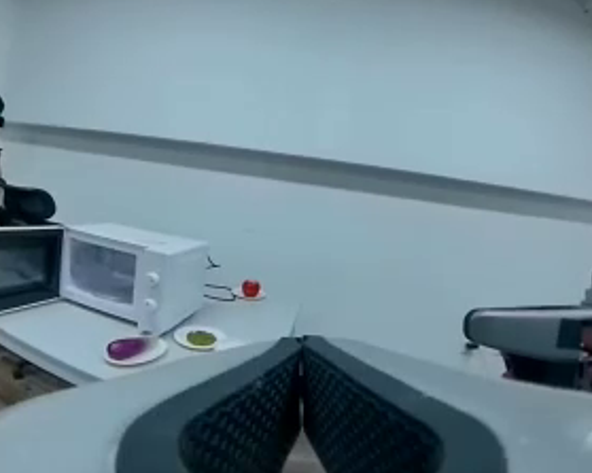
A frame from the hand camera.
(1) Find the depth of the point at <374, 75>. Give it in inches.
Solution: 70 inches.
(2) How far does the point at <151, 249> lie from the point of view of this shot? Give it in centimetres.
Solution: 90 centimetres.
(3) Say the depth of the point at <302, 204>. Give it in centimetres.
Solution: 201 centimetres.
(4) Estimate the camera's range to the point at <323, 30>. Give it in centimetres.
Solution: 178 centimetres.
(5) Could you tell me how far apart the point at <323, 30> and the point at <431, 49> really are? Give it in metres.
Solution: 0.72 metres.
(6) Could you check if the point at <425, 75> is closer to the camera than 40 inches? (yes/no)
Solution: No.
